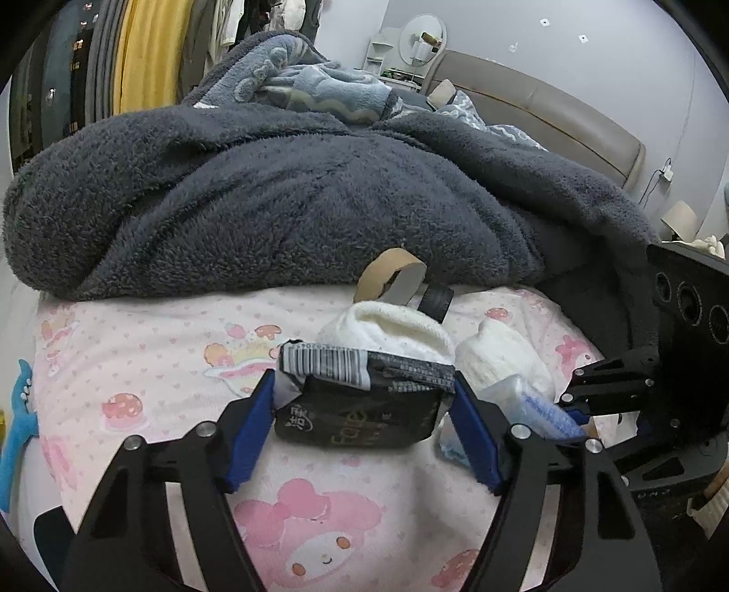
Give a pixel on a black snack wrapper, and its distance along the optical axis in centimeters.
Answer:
(359, 400), 9.4 centimeters

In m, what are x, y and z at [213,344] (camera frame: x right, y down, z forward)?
(-0.084, 0.024, 0.141)

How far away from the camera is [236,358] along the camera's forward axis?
0.461 feet

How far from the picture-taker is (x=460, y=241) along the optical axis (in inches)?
8.38

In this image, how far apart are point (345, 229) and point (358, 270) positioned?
0.030m

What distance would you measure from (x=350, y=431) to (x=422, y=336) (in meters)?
0.053

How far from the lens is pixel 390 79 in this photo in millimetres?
1561

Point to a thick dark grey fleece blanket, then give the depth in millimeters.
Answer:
[296, 200], 170 millimeters

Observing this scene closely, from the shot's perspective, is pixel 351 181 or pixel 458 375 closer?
pixel 458 375

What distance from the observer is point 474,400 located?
0.091 meters

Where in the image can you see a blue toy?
[18,427]

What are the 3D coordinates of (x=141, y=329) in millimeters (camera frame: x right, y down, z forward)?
(-132, 16, 129)

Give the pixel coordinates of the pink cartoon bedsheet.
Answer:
[159, 364]

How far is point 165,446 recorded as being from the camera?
6.2cm

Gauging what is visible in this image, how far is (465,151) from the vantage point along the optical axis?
27.7cm

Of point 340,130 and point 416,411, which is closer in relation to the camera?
point 416,411

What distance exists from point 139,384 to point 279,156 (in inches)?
7.04

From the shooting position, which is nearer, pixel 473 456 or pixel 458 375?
pixel 473 456

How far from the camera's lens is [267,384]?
0.320 feet

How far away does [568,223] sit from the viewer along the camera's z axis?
0.783ft

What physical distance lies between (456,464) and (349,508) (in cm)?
6.1
